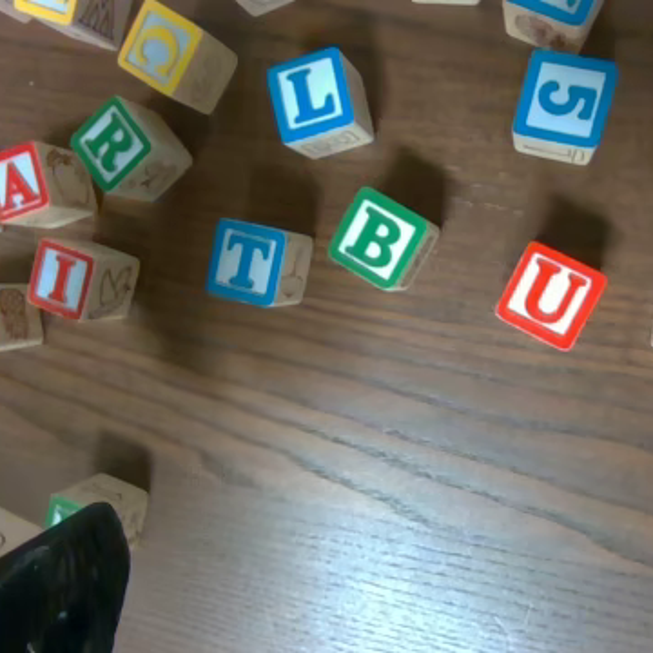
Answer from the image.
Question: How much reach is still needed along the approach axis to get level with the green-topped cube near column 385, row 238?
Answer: 14.1cm

